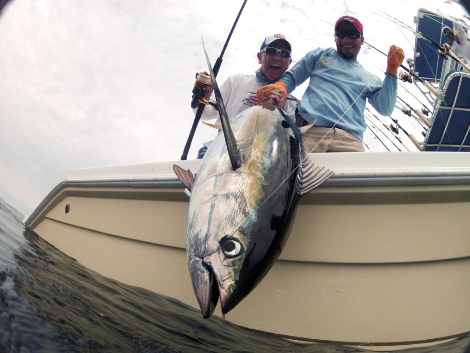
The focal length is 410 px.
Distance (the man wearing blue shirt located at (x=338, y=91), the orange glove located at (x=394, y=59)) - 30 cm
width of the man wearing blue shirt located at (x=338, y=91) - 53 cm
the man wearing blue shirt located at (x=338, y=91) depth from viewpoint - 206 cm
